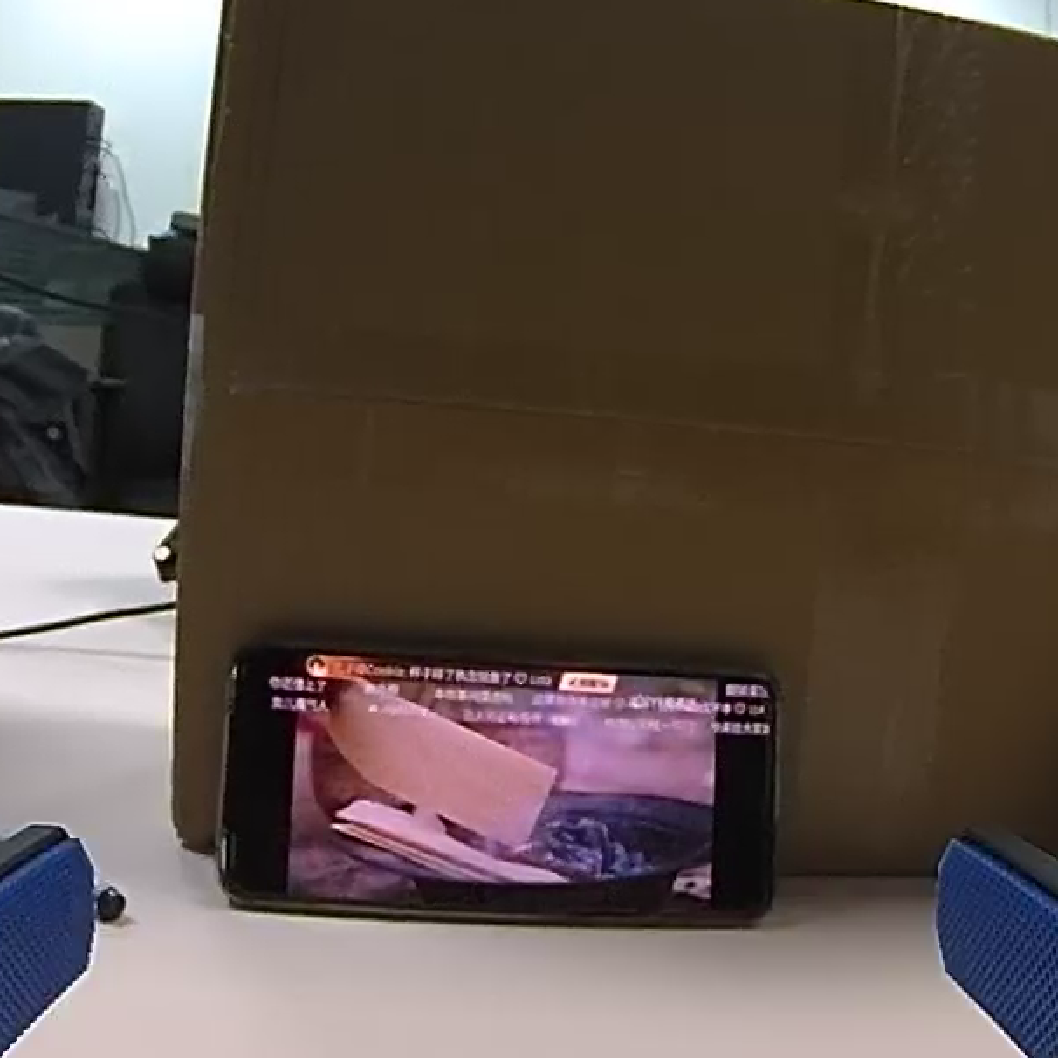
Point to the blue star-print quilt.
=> Not found
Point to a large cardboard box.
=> (x=762, y=398)
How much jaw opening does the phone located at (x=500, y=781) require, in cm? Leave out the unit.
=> 7.6
